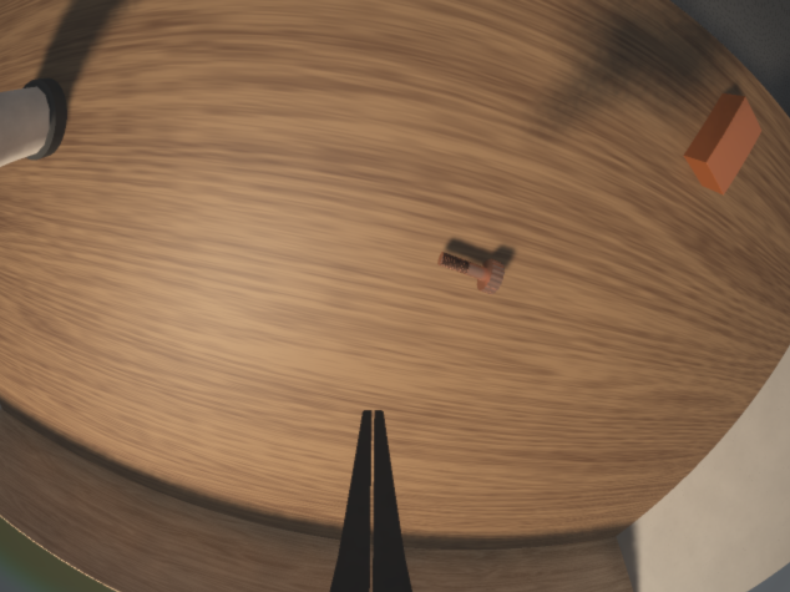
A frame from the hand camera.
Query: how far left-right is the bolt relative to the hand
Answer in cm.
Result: Right by 9.1 centimeters.
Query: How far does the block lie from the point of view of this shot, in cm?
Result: Approximately 19.2 centimeters.
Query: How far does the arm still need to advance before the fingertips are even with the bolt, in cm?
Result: Approximately 16.7 centimeters.
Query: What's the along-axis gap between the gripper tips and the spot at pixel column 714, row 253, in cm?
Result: Approximately 17.6 centimeters.
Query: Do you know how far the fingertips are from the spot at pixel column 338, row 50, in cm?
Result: Approximately 24.9 centimeters.
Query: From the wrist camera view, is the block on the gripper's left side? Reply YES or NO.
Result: NO.
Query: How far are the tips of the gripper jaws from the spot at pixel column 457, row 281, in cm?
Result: Approximately 20.5 centimeters.
